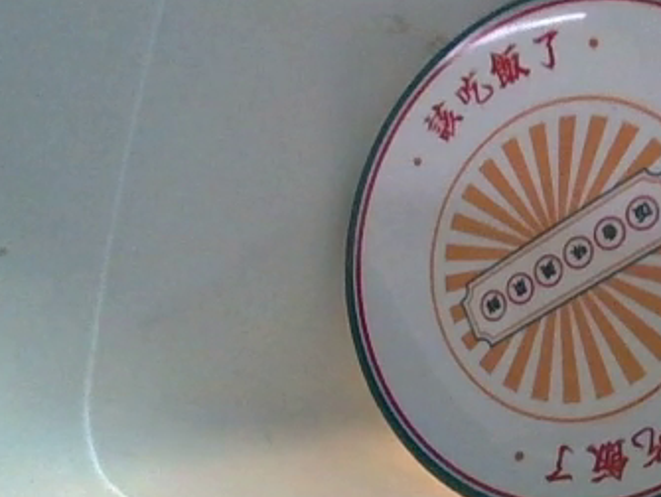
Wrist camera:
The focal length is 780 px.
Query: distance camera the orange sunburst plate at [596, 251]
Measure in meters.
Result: ~0.25 m
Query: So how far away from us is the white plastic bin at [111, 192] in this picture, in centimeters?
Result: ~26 cm
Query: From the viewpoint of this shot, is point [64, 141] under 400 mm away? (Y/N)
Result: Y
